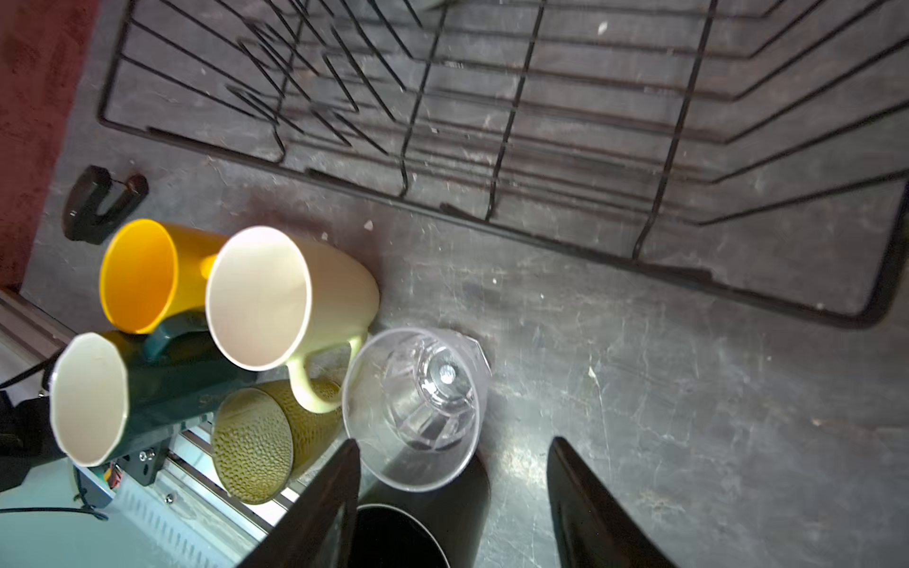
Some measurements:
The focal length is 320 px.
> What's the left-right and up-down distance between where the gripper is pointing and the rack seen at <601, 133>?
Right by 11.3 centimetres / up by 7.2 centimetres
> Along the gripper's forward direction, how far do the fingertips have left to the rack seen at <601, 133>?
20.0 centimetres
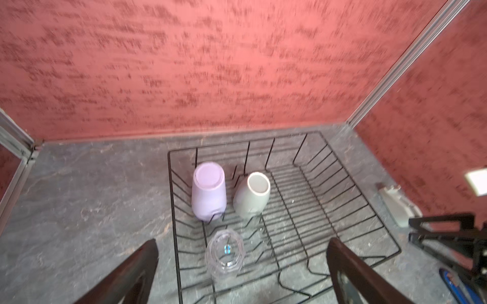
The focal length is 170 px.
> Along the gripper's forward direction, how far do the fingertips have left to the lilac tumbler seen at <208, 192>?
19.3 centimetres
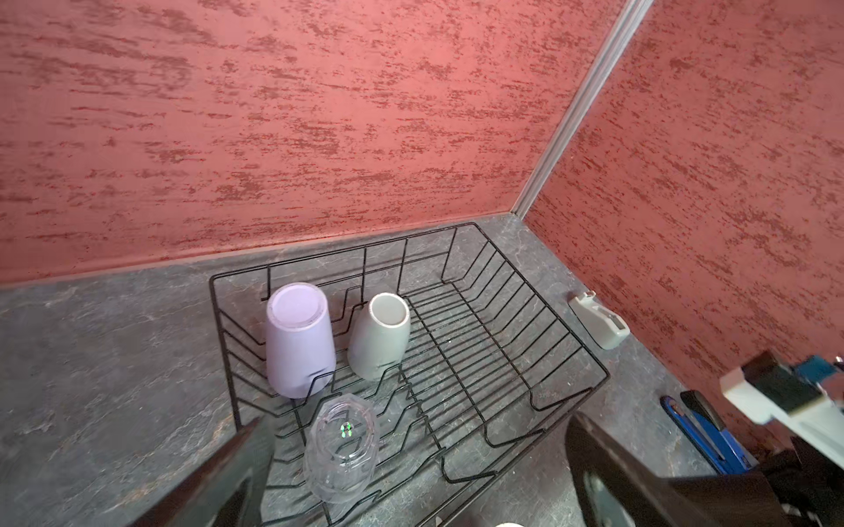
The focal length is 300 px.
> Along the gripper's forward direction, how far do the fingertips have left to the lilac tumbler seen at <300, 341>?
17.8 centimetres
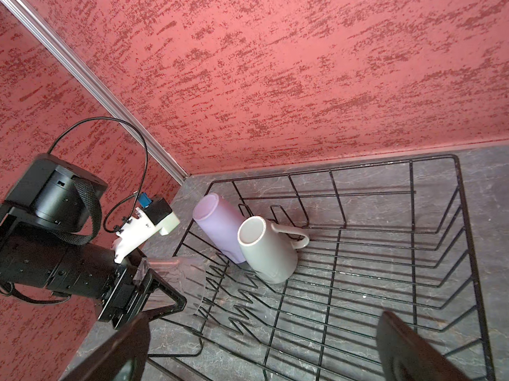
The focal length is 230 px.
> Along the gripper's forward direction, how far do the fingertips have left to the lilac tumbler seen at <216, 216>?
28.9 centimetres
